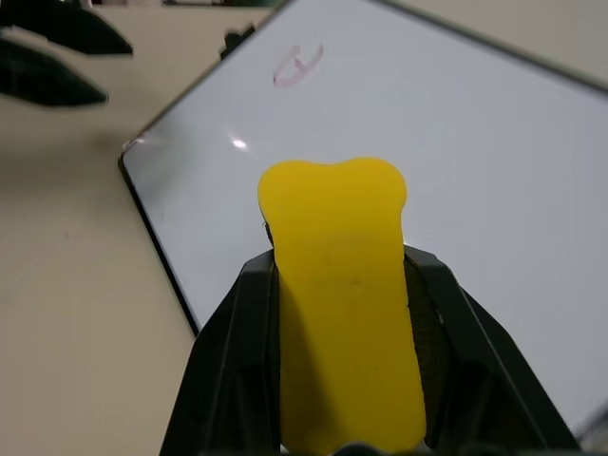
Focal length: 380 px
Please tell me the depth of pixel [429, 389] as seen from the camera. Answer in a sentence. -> From where the picture was taken, pixel [429, 389] is about 2.8 inches away.
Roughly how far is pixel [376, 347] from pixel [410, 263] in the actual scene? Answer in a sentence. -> In the real scene, pixel [376, 347] and pixel [410, 263] are separated by 0.8 inches, point to point.
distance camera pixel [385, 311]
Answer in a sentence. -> The estimated depth of pixel [385, 311] from the camera is 3.2 inches.
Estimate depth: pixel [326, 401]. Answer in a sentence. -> Pixel [326, 401] appears at a camera distance of 3.0 inches.
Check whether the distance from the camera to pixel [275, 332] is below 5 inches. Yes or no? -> yes
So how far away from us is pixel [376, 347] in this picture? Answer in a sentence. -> Pixel [376, 347] has a depth from the camera of 3.1 inches.
